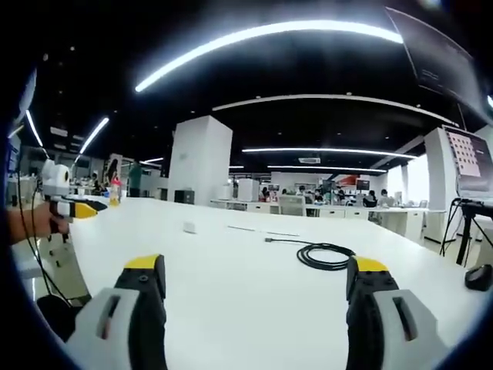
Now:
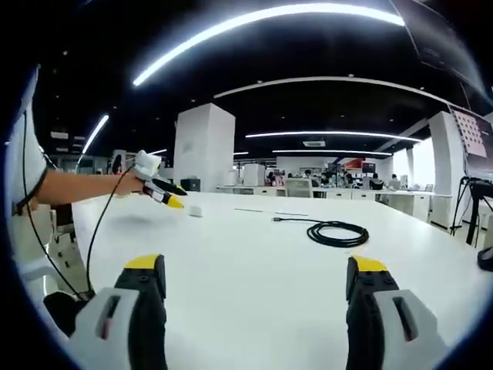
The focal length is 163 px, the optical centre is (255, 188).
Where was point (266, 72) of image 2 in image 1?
[266, 87]
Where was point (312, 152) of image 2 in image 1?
[307, 168]
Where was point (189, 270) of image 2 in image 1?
[185, 288]
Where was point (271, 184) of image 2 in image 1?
[265, 200]
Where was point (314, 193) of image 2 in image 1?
[307, 210]
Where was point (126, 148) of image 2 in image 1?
[123, 153]
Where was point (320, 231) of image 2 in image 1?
[310, 253]
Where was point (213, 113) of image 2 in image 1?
[211, 126]
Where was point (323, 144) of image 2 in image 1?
[318, 161]
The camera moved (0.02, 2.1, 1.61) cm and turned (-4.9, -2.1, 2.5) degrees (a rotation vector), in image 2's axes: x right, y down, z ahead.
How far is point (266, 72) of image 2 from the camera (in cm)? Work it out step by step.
Same point in image 1: (266, 87)
Lens distortion: too large to triangulate
Depth by eye ≈ 227.5 cm
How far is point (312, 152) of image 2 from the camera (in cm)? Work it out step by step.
Same point in image 1: (307, 168)
Lens distortion: small
With the camera's turn undone = (307, 168) rotated by (4.9, 2.1, -2.5) degrees = (313, 151)
Disparity in x = 313 - 312 = 1 px, too small to triangulate
Depth by eye ≈ 533.5 cm
